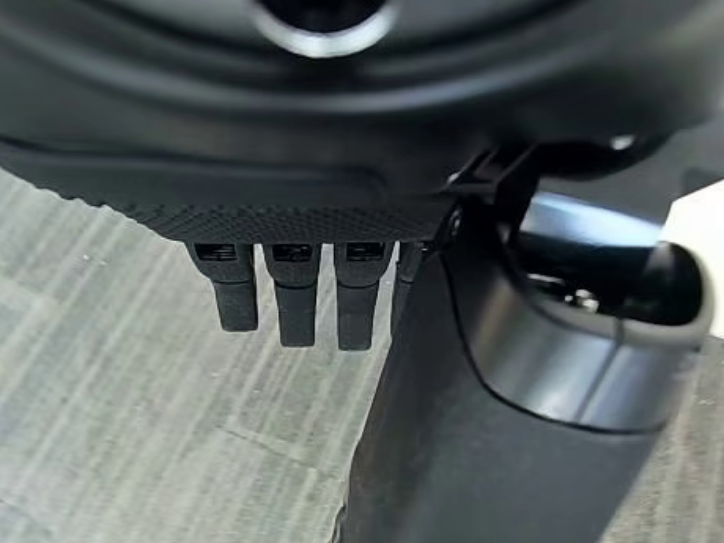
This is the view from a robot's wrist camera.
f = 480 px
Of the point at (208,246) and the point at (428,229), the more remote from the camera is the point at (208,246).
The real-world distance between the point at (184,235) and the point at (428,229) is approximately 53 millimetres.
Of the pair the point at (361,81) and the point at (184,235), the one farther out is the point at (184,235).
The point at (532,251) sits 59 millimetres from the camera.
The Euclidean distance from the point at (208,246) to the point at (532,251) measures 90 millimetres.
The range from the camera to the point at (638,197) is 58 millimetres.
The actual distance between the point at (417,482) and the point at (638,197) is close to 42 millimetres.
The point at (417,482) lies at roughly 56 millimetres from the camera.
